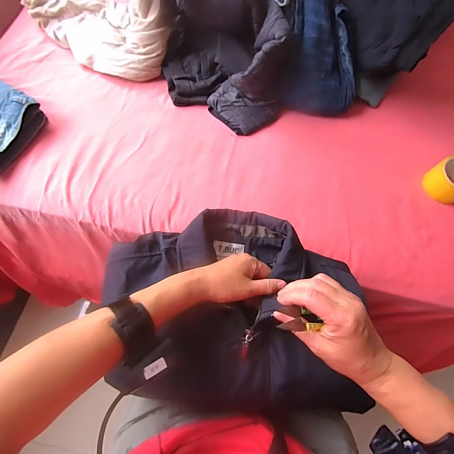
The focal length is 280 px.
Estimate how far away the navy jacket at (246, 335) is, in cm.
43.9
